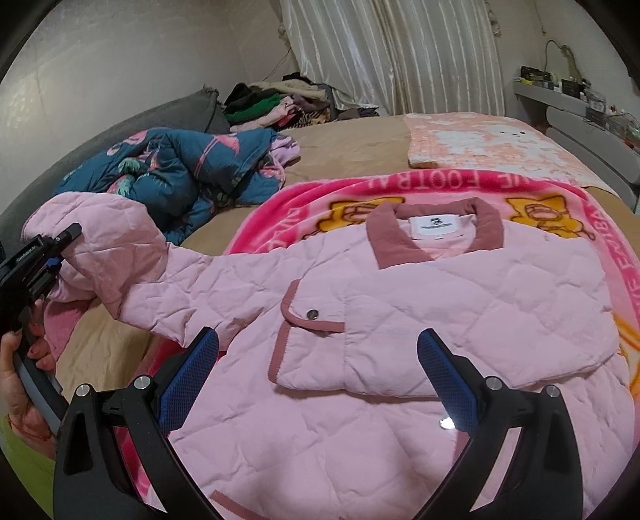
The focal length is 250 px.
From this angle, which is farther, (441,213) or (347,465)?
(441,213)

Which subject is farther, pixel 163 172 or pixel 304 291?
pixel 163 172

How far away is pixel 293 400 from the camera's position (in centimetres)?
22.4

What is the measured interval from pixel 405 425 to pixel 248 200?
702 mm

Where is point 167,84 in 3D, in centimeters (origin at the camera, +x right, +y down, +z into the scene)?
(-122.8, -145.5, 131.3)

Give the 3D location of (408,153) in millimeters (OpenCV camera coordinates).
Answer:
(295, -361, 716)

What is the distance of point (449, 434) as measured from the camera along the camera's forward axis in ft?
0.513

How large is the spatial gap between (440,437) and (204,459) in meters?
0.232

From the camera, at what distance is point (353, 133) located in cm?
110.0

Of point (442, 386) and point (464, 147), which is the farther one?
point (464, 147)

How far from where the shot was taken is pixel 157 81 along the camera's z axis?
1214 mm

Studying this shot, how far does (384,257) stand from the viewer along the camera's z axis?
1.132 ft

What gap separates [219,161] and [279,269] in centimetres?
47.6

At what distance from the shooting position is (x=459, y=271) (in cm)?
25.4

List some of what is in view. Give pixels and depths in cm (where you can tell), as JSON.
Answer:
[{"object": "sleeve", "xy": [107, 236]}, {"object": "shelf", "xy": [564, 99]}, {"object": "bright pink blanket", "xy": [447, 185], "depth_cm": 48.0}, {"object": "pink quilted jacket", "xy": [420, 312], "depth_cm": 23.0}, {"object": "crumpled teal flamingo-print duvet", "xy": [175, 171], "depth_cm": 62.4}, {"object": "curtain", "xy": [395, 55]}]

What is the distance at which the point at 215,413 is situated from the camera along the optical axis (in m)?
0.218

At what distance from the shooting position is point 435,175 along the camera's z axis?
487 mm

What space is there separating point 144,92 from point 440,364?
2181 millimetres
